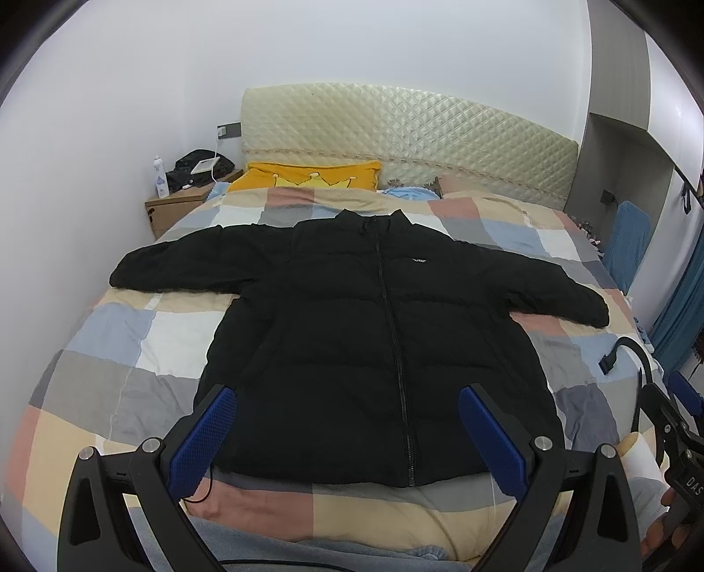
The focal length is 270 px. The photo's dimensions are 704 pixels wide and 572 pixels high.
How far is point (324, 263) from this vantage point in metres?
0.581

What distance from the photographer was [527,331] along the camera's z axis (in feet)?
1.632

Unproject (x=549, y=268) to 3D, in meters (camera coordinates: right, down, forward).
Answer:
(0.538, -0.101, 0.573)

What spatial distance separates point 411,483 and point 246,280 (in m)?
0.481

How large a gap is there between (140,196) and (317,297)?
124.2 cm

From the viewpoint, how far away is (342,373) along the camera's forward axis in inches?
14.26

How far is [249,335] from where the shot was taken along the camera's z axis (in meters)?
0.408

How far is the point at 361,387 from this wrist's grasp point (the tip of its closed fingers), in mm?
227

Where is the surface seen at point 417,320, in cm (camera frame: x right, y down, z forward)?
(11.9, 2.3, 45.5)

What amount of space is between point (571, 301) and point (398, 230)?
51.6 cm

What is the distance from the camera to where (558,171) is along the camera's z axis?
94.3cm

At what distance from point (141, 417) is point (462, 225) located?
3.368ft

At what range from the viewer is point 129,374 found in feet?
1.213

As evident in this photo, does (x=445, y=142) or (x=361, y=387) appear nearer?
(x=361, y=387)

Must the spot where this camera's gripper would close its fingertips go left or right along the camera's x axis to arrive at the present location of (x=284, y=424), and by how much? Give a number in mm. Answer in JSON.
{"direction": "left", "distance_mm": 75}

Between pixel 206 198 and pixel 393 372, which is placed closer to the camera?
pixel 393 372

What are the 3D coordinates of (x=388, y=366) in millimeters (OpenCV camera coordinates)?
(56, 85, 373)

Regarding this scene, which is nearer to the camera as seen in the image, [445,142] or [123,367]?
[123,367]

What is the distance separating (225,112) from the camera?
1082mm

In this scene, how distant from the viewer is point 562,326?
528 millimetres

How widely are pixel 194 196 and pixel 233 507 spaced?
121.7 centimetres

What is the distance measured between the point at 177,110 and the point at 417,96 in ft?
4.319

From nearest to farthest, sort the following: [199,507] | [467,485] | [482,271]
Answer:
[199,507]
[467,485]
[482,271]

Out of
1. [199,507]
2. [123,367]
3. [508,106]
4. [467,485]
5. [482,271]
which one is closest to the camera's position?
[199,507]

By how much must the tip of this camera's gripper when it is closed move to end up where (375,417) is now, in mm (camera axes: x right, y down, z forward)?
(34, 101, 181)

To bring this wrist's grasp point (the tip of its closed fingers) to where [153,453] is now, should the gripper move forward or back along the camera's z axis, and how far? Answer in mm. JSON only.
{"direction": "back", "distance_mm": 72}

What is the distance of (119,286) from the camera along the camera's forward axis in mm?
542
